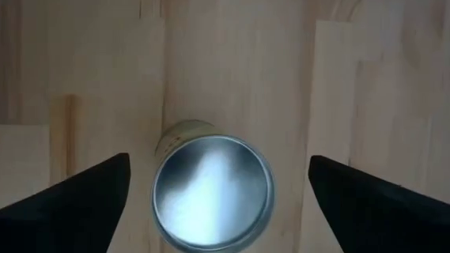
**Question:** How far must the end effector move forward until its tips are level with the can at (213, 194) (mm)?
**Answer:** About 14mm along the axis.

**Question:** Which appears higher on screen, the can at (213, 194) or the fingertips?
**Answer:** In the shot, the fingertips appear higher than the can at (213, 194).

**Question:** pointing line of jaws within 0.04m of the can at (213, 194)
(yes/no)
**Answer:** yes

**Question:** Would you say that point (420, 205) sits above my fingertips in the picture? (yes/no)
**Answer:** No.

